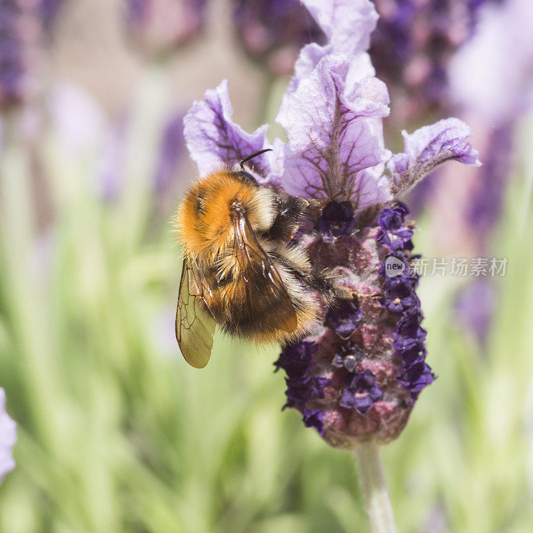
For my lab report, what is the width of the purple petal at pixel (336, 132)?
7 mm

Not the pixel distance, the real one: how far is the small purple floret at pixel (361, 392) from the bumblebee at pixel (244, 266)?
14 mm

